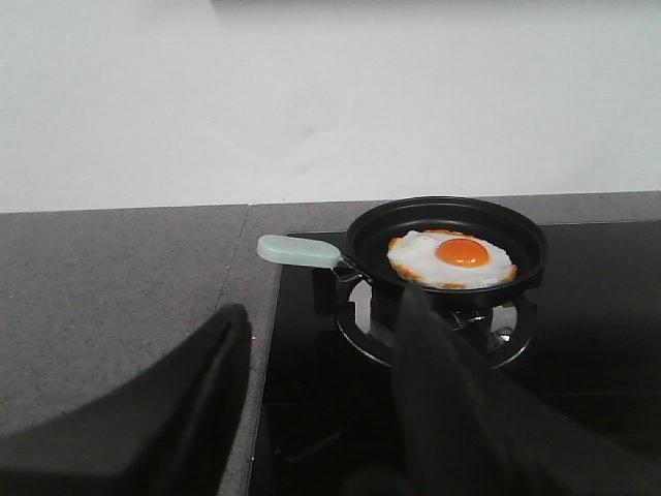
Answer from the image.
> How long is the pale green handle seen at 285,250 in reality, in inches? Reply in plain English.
In real life, the pale green handle seen at 285,250 is about 2.6 in long.
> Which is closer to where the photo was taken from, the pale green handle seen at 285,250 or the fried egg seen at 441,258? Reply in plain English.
In the depth comparison of the pale green handle seen at 285,250 and the fried egg seen at 441,258, the closer one is the pale green handle.
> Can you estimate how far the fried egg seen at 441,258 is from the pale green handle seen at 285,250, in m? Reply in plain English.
The distance of the pale green handle seen at 285,250 from the fried egg seen at 441,258 is about 0.140 m.
